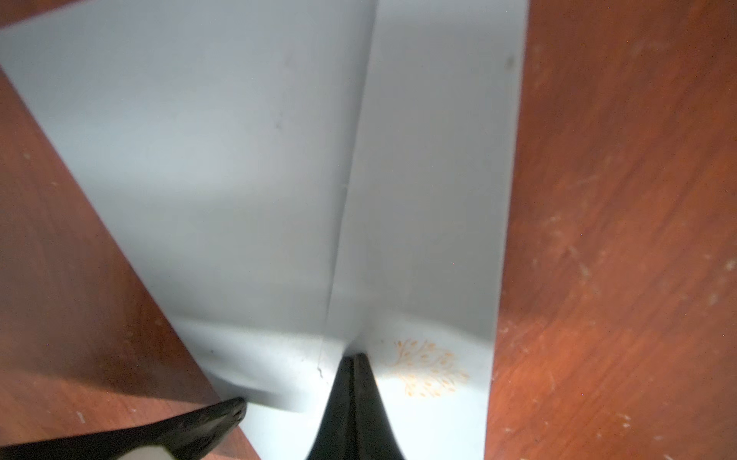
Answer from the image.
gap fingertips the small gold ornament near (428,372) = 2.8 cm
